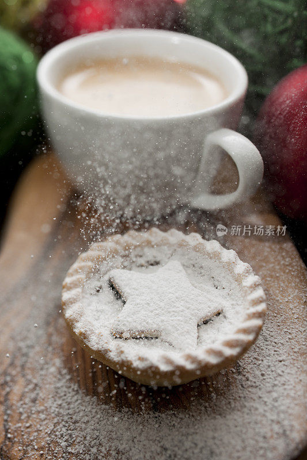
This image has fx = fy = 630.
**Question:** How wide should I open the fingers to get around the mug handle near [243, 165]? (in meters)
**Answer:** It measures about 0.025 m.

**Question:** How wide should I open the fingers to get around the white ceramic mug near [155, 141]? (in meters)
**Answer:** It measures about 0.078 m.

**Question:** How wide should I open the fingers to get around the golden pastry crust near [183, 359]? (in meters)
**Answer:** It measures about 0.068 m.

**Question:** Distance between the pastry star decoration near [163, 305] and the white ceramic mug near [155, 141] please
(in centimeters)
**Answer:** They're about 6.5 cm apart.

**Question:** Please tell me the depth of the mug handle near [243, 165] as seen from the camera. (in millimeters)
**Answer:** 239 mm from the camera.

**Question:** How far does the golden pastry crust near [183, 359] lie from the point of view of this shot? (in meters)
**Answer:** Somewhere near 0.200 m.

